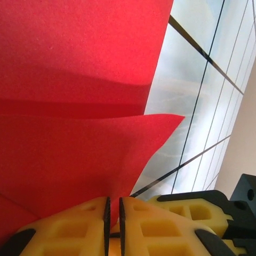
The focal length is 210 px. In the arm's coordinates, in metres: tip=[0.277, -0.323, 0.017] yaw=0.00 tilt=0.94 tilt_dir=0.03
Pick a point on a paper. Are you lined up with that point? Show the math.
Paper: pixel (48, 79)
Spot straight below the gripper: (103, 200)
Offset right in the image ≈ -0.019 m
Offset up in the image ≈ 0.058 m
Image right, in the arm's axes = (cos(yaw), sin(yaw)) = (cos(0.00), sin(0.00)) = (1.000, 0.000)
Image up, in the arm's axes = (-sin(yaw), cos(yaw)) = (0.000, 1.000)
Move = offset right * image right + offset up * image up = -0.019 * (1.000, 0.000) + 0.058 * (0.000, 1.000) = (-0.019, 0.058) m
Goal = tip + move = (0.277, -0.323) + (-0.019, 0.058) = (0.258, -0.265) m
Length of the move = sqrt((-0.019)^2 + 0.058^2) = 0.061 m
Lined up (within 0.02 m)? 0.061 >= 0.02, so no
